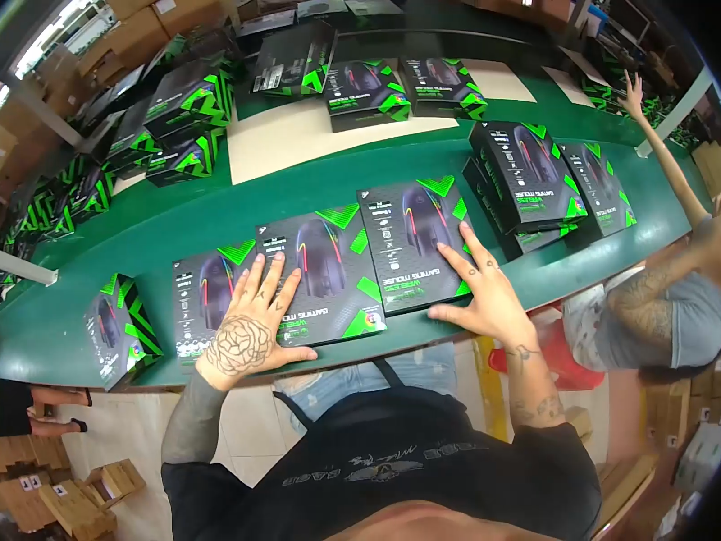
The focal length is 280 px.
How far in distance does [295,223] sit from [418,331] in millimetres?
243

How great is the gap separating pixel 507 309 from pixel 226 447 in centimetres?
122.4

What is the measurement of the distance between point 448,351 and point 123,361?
2.180 feet

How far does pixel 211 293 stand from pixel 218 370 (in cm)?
13.1

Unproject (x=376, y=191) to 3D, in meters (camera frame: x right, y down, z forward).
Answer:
(0.025, -0.117, 0.398)

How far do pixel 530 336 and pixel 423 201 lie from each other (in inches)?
9.65

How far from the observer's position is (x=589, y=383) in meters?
0.612

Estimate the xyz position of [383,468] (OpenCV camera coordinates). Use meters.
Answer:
(0.030, 0.218, 0.248)

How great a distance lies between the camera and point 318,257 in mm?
376

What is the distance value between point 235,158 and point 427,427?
60.4 cm

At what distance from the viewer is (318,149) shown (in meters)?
0.479

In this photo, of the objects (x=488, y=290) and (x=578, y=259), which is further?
(x=578, y=259)

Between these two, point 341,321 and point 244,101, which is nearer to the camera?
point 341,321

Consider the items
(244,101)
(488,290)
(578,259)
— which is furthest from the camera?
(244,101)

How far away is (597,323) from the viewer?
541mm

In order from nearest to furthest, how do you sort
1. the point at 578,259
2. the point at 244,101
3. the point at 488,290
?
the point at 488,290
the point at 578,259
the point at 244,101

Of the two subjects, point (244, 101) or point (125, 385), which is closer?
point (125, 385)

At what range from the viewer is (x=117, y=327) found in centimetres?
34.2

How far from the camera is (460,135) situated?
48.9 cm

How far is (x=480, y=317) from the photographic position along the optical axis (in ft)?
1.097

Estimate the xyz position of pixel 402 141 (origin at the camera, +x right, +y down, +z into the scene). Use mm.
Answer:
(84, -244, 482)

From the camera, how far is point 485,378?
1.041 metres

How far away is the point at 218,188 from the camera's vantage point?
48.0 centimetres
